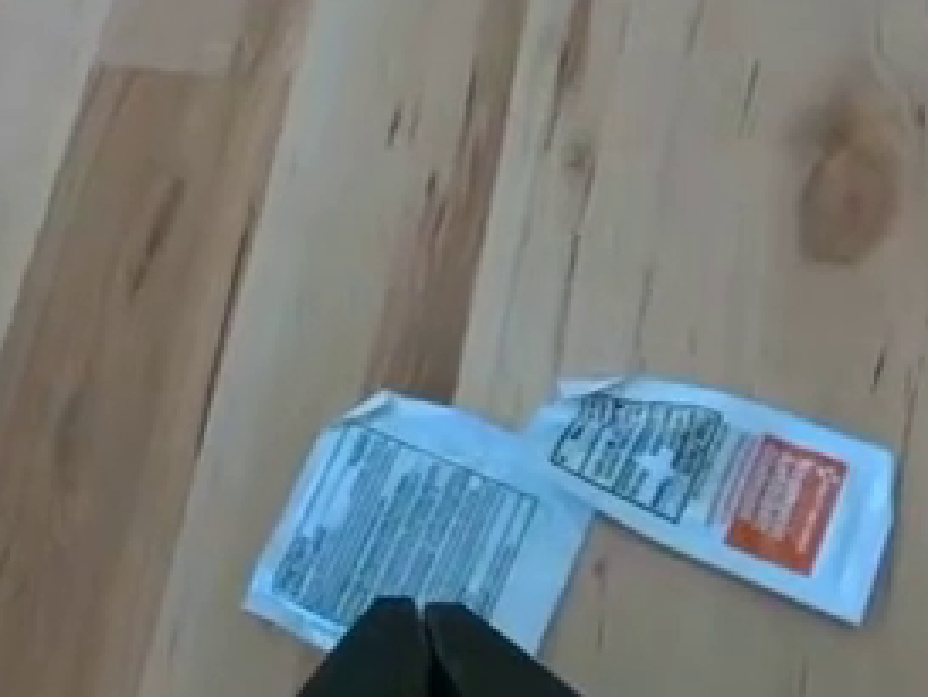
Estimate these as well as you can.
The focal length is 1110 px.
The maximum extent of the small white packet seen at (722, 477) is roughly 61 mm.
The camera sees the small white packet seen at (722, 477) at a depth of 192 mm.
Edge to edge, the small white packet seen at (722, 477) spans 30 mm.
